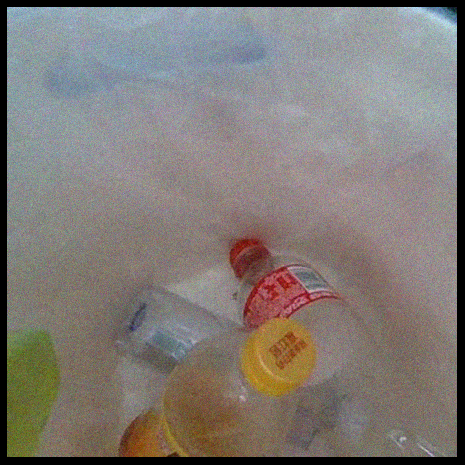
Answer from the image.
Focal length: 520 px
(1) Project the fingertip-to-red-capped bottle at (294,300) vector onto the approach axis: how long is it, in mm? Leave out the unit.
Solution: 172
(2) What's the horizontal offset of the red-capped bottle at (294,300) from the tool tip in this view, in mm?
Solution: left 7
